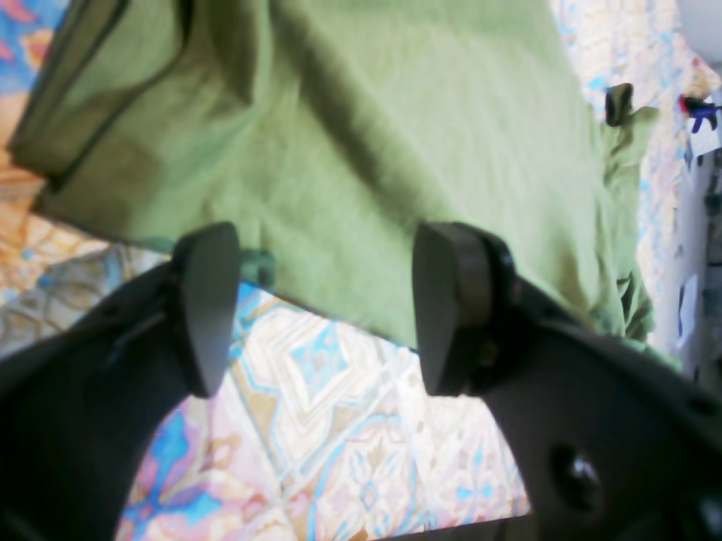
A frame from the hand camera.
### Depth to the point at (678, 137), please. Use m.
0.71m

### which one is more distant the point at (114, 252) or the point at (571, 380)
The point at (114, 252)

### How much further from the lens than the point at (136, 319) is the point at (420, 444)? Use m.
0.18m

### 0.096m — is the point at (184, 104) closer than that to the camera? Return a boolean.
False

